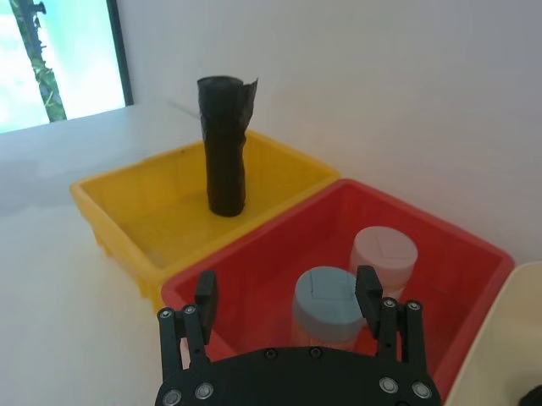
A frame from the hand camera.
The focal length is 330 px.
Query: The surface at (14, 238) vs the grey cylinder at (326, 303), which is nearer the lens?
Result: the grey cylinder at (326, 303)
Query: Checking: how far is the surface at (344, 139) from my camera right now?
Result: about 45.0 cm
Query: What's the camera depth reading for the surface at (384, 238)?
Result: about 28.7 cm
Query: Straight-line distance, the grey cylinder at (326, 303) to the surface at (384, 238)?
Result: about 9.4 cm
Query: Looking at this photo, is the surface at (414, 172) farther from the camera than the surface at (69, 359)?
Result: yep
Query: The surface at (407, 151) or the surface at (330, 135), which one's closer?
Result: the surface at (407, 151)
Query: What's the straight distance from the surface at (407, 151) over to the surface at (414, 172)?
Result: about 2.7 cm
